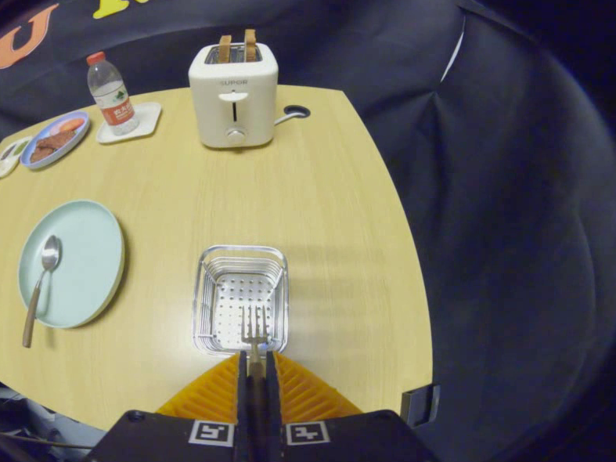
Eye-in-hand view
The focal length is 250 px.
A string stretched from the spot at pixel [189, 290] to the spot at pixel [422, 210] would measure 0.796 meters.
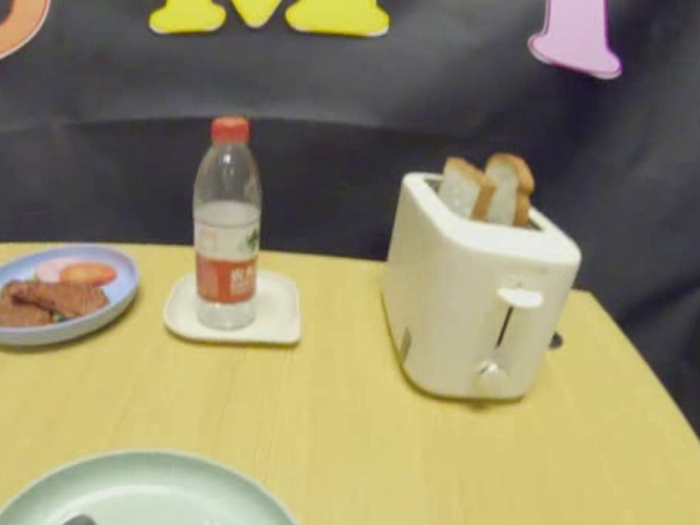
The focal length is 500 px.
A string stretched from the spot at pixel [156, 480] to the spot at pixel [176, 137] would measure 0.583 meters.
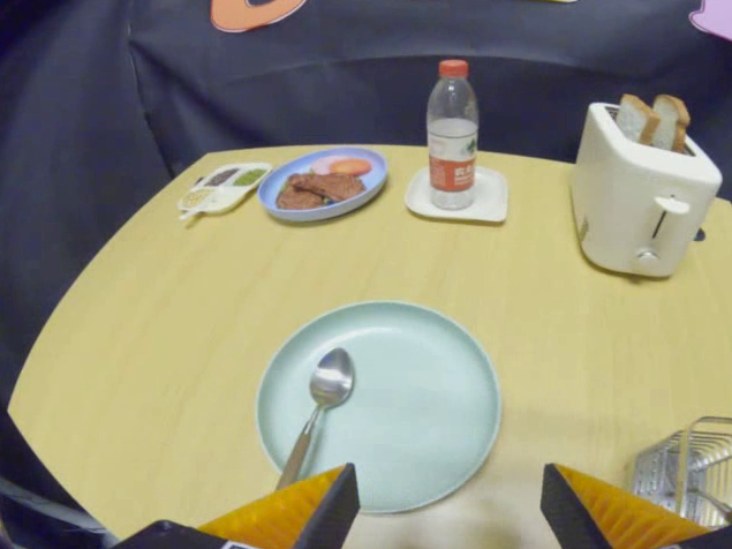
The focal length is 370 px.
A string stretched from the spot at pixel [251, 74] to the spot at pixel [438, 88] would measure 0.581 meters.
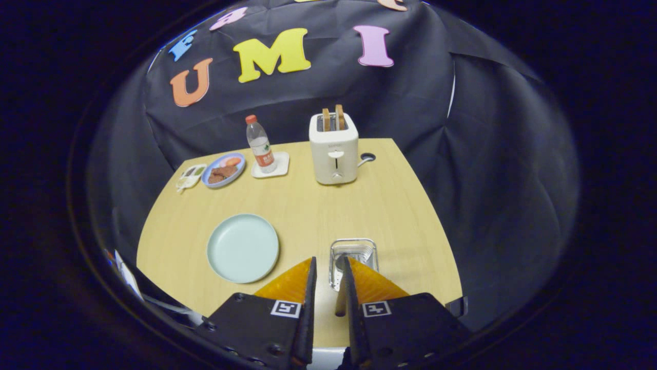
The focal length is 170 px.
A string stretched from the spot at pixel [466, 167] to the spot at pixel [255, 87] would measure 1.053 meters.
